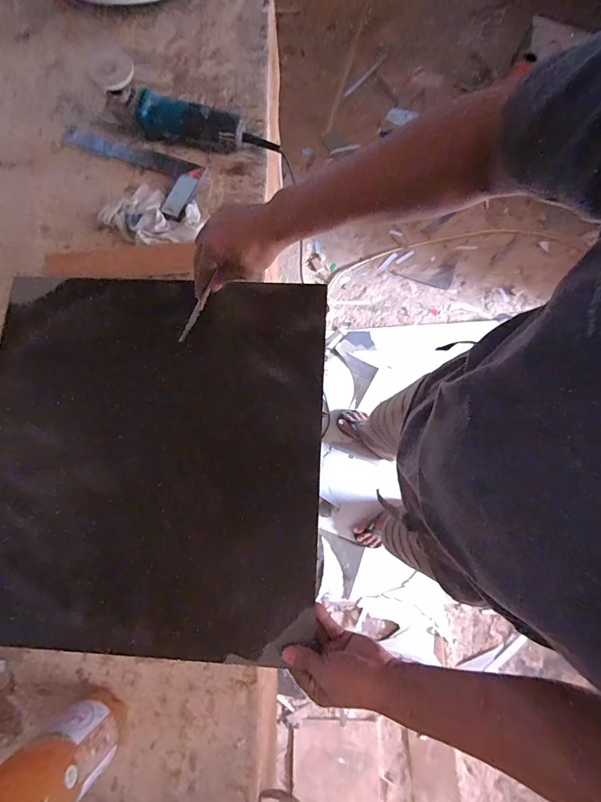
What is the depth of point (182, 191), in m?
0.682
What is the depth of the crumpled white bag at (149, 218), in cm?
67.1
